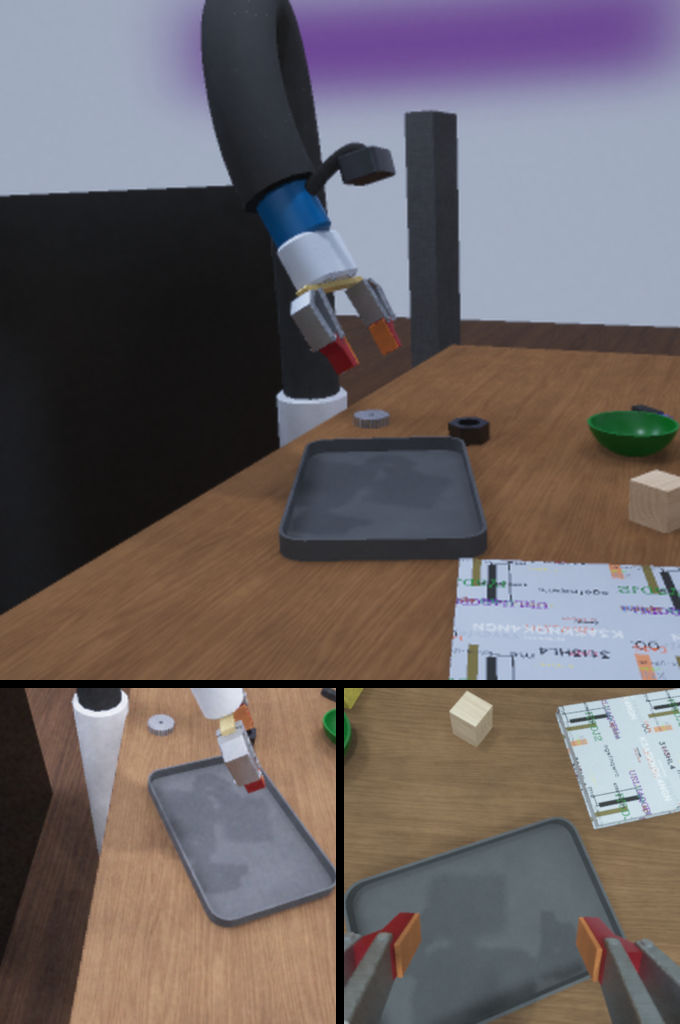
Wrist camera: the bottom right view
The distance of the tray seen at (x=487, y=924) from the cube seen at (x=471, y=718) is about 22.4 centimeters.
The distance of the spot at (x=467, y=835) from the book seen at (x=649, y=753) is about 24.2 centimeters.
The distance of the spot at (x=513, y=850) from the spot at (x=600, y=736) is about 18.0 centimeters.
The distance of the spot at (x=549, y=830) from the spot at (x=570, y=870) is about 5.1 centimeters.
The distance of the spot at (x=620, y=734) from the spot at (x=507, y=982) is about 31.6 centimeters.
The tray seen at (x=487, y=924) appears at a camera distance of 26.9 centimeters.
